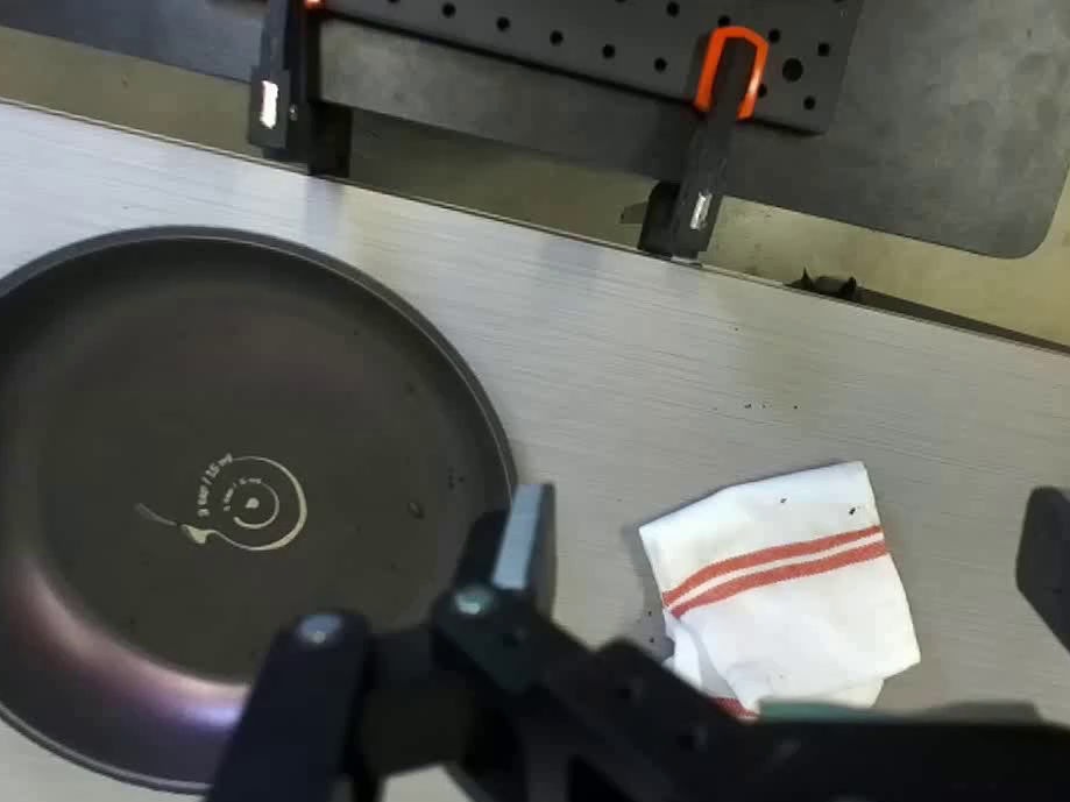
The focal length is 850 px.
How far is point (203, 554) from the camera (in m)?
0.494
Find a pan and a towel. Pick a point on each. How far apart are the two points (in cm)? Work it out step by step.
Pan: pixel (195, 465), depth: about 48.2 cm
Towel: pixel (793, 593), depth: about 52.8 cm
Offset in the image plane: about 35.6 cm
Depth offset = 52.8 - 48.2 = 4.6 cm
Straight-line distance = sqrt(offset in the image plane^2 + depth offset^2) = sqrt(35.6^2 + 4.6^2) = 35.9 cm
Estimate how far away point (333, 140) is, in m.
0.451
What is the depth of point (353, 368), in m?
0.477
